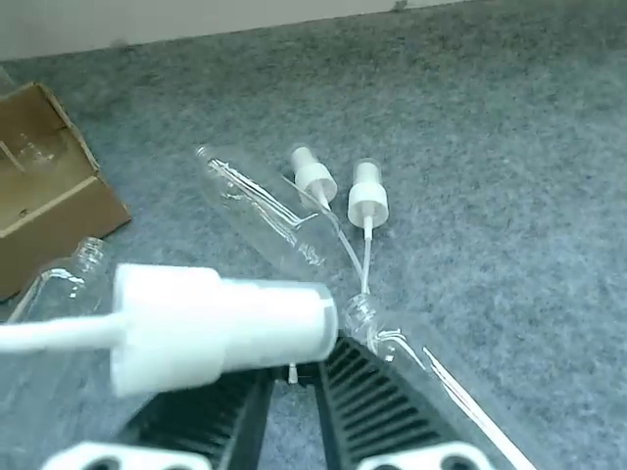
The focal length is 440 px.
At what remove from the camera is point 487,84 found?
31.0cm

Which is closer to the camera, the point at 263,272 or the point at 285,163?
the point at 263,272

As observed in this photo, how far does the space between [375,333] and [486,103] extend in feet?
0.59

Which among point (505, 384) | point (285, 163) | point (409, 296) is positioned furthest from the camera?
point (285, 163)

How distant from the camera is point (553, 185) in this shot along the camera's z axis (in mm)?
252

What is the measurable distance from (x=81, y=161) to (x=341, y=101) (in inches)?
7.87

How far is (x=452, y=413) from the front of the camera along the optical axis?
192 millimetres

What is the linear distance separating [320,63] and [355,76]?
0.04m

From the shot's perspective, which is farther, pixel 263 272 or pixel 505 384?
pixel 263 272

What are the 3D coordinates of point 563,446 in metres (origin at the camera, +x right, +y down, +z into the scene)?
(0.096, 0.085, 0.178)

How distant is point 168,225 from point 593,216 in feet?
0.81

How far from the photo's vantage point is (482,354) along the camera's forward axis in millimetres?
204

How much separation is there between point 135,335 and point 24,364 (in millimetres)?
221

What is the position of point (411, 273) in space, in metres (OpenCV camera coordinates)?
(0.047, 0.020, 0.235)

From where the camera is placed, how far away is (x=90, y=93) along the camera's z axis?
39.0 centimetres

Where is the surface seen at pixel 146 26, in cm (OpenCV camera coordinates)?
(-16.5, -19.4, 41.2)

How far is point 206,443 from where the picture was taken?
0.08 metres

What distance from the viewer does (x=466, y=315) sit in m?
0.22

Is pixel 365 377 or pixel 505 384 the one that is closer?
pixel 365 377

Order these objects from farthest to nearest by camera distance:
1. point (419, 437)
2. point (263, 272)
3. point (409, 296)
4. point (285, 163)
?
point (285, 163)
point (263, 272)
point (409, 296)
point (419, 437)

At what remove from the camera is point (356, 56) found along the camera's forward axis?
354 mm

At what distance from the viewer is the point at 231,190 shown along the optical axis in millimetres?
285

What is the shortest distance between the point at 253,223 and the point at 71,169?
0.16 meters
